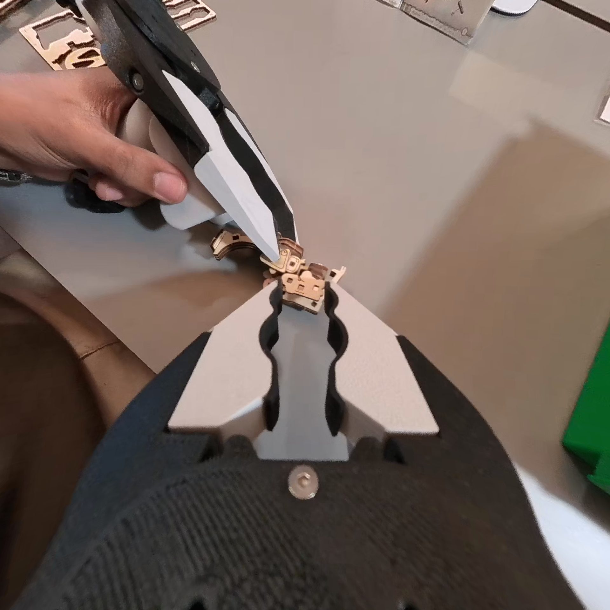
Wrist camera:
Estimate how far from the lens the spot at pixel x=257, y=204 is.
5.7in.

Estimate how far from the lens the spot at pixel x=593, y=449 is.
5.5in.

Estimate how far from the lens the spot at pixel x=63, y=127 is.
5.2in.

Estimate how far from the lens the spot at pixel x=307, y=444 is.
6.1in.

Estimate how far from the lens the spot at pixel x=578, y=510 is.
6.0in.

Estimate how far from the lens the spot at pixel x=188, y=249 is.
7.5in.

